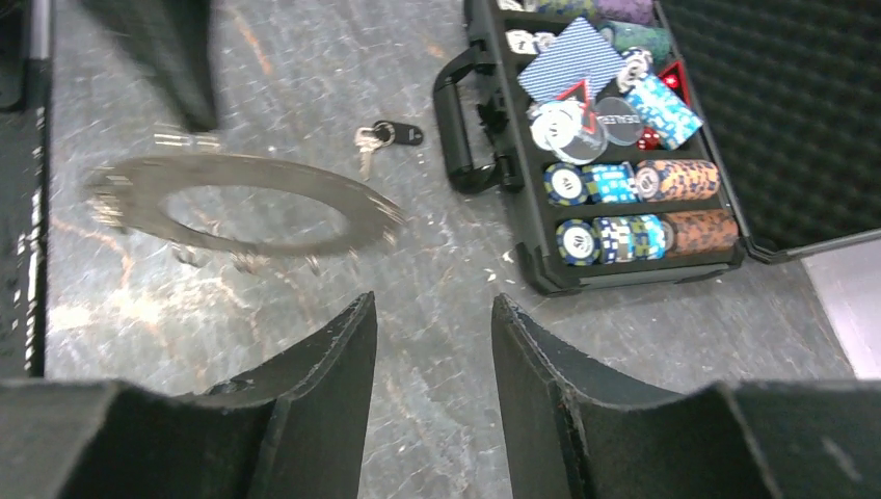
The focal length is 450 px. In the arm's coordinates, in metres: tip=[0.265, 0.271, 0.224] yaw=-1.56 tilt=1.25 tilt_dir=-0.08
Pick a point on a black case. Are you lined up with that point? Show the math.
Black case: pixel (515, 172)
Spot straight below the gripper: (364, 367)
Offset right in the image: about 0.111 m
Offset up in the image: about 0.156 m
Image right, in the arm's axes = (cos(yaw), sin(yaw)) = (cos(-1.56), sin(-1.56)) = (0.011, -1.000)
Image up, in the arm's axes = (-sin(yaw), cos(yaw)) = (1.000, 0.011)
Move = offset right * image right + offset up * image up = 0.111 * (0.011, -1.000) + 0.156 * (1.000, 0.011) = (0.157, -0.109) m
New position = tip + move = (0.265, 0.271) + (0.157, -0.109) = (0.422, 0.162) m
Length of the move = sqrt(0.157^2 + (-0.109)^2) = 0.191 m
Lined up (within 0.02 m)? 0.191 >= 0.02, so no
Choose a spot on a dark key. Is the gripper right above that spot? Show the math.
Dark key: pixel (393, 132)
Spot straight below the gripper: (364, 367)
Offset right in the image: about 0.013 m
Offset up in the image: about 0.210 m
Image right, in the arm's axes = (cos(yaw), sin(yaw)) = (cos(-1.56), sin(-1.56)) = (0.011, -1.000)
Image up, in the arm's axes = (-sin(yaw), cos(yaw)) = (1.000, 0.011)
Move = offset right * image right + offset up * image up = 0.013 * (0.011, -1.000) + 0.210 * (1.000, 0.011) = (0.210, -0.011) m
New position = tip + move = (0.265, 0.271) + (0.210, -0.011) = (0.475, 0.260) m
Length of the move = sqrt(0.210^2 + (-0.011)^2) = 0.210 m
Lined up (within 0.02 m)? 0.210 >= 0.02, so no
